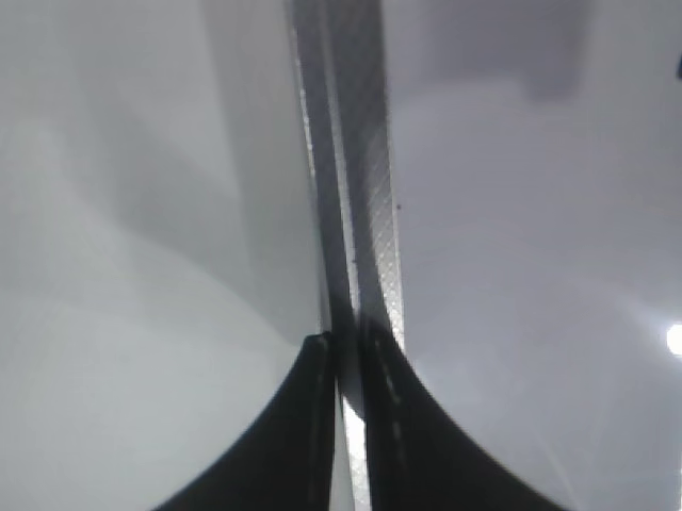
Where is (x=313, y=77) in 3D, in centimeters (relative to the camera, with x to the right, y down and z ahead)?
(-0.6, -3.4, 10.9)

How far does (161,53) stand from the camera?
4.40 inches

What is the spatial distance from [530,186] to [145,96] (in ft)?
0.29

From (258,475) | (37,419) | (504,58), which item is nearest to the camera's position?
(258,475)

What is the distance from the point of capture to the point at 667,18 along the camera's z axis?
0.11 meters

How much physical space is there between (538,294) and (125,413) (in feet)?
0.38

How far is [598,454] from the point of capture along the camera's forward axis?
149 millimetres

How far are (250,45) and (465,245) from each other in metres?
0.07

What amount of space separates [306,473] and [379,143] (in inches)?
2.69

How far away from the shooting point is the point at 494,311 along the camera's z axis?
130 millimetres

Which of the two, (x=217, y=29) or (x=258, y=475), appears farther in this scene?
(x=217, y=29)

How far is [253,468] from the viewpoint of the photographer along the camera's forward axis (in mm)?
70

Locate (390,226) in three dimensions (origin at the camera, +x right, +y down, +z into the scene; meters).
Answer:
(0.011, -0.003, 0.119)

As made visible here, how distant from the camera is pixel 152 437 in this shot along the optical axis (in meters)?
0.15

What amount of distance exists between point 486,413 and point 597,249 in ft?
0.17

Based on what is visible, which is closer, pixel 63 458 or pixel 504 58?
pixel 504 58

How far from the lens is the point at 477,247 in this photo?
0.12 metres

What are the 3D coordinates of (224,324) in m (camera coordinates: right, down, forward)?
(-0.031, 0.022, 0.137)

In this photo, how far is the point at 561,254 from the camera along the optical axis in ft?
0.41

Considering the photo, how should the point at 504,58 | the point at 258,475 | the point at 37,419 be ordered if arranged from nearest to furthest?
the point at 258,475 → the point at 504,58 → the point at 37,419

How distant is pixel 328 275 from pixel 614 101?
0.236ft

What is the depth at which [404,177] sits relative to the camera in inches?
4.54
